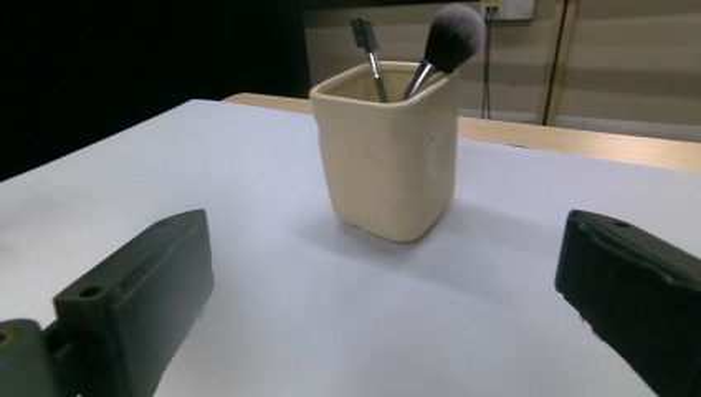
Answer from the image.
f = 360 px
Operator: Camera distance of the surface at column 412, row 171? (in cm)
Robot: 22.6
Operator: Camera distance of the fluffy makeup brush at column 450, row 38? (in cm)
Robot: 21.8
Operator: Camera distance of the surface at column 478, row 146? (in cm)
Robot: 36.9
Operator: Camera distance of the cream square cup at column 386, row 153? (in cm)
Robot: 21.8
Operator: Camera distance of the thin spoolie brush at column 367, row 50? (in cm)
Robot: 27.5
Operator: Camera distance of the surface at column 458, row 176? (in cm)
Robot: 33.1
